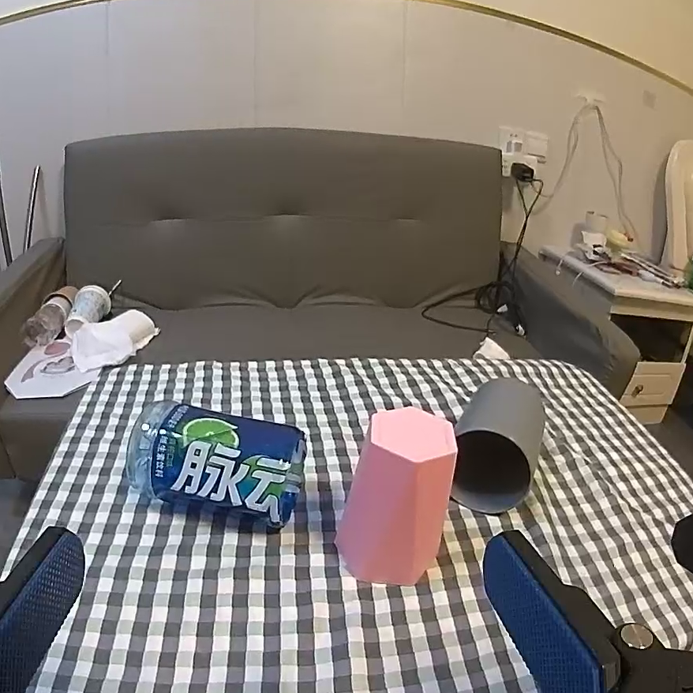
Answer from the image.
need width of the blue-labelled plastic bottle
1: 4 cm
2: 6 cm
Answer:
2
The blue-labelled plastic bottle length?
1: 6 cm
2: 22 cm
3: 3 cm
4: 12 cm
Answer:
4
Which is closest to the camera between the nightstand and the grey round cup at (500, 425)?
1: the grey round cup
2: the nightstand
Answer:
1
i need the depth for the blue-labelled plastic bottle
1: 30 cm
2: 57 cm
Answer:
1
